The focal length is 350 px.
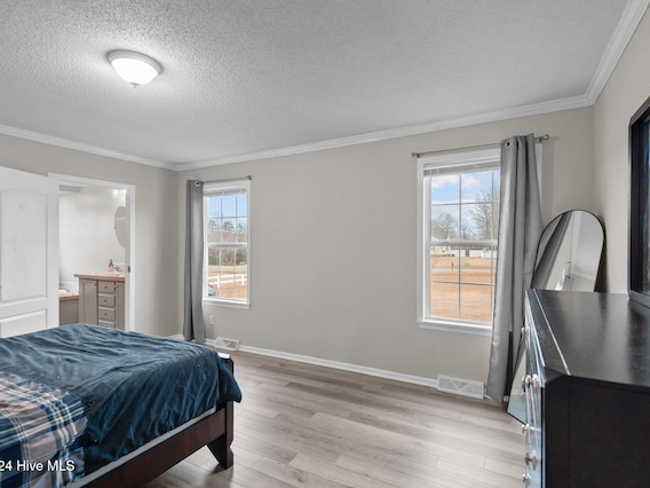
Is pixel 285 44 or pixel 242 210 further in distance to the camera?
pixel 242 210

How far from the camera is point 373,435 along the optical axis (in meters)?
2.44

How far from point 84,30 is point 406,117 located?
7.67 ft

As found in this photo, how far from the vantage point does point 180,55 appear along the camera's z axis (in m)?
2.13

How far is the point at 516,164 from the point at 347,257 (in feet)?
5.92

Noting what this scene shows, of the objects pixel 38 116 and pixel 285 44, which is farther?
pixel 38 116

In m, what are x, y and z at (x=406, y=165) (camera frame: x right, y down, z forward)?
(0.80, -0.77, 3.41)

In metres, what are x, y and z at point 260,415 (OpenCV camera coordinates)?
(-0.50, 1.34, 2.77)

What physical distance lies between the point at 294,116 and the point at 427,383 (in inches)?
108

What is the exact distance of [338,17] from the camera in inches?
69.7

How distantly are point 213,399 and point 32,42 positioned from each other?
2.26 meters

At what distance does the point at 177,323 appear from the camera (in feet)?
16.7

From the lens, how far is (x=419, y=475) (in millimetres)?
2016

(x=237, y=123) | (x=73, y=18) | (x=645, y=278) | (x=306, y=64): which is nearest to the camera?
(x=645, y=278)

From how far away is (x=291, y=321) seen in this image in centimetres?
411

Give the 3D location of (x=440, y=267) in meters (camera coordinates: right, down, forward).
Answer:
(1.11, 0.23, 3.34)

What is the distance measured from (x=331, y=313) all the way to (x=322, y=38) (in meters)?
2.68

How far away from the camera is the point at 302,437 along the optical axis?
2446mm

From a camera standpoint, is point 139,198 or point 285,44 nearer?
point 285,44

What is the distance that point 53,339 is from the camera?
2.44 meters

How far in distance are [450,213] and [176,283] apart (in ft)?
12.7

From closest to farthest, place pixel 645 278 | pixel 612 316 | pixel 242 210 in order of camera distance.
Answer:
pixel 612 316 < pixel 645 278 < pixel 242 210

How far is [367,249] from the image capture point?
3.62 metres
